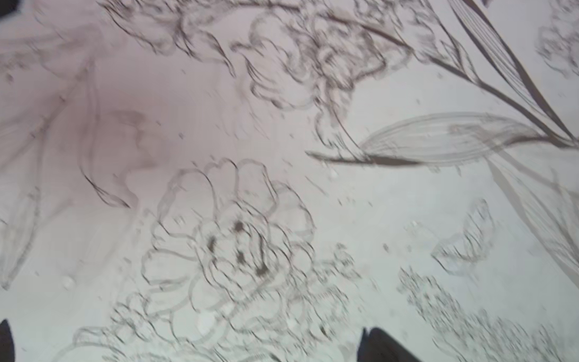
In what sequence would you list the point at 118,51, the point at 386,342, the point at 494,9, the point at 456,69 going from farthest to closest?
the point at 494,9
the point at 456,69
the point at 118,51
the point at 386,342

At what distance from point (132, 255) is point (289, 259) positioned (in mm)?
97

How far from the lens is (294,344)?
23.6 centimetres

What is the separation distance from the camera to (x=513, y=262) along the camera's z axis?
33.9 cm

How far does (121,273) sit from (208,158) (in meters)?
0.08

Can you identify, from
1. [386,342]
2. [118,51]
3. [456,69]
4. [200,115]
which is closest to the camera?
[386,342]

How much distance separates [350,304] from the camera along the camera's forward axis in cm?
25.9

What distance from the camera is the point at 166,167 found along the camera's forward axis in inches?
7.71

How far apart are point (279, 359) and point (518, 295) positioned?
204mm

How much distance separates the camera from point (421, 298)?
0.951 ft

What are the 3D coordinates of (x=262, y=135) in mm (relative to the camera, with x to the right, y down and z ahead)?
(-19, -27, 229)

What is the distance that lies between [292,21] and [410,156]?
12.5 cm

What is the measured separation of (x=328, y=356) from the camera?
248 mm

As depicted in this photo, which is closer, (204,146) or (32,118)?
(32,118)

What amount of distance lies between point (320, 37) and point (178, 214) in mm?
151

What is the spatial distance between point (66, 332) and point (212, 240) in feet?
0.29

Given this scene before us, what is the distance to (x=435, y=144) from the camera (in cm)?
30.5

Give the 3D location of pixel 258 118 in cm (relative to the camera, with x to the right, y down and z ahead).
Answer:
(-2.1, -3.7, 22.8)

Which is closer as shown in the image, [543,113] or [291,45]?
[291,45]

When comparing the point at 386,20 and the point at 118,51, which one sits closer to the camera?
the point at 118,51

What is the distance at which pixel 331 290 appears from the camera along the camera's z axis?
0.25 m

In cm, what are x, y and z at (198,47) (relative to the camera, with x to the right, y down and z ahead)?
(-5.5, -7.7, 20.8)

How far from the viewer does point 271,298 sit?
0.750 ft
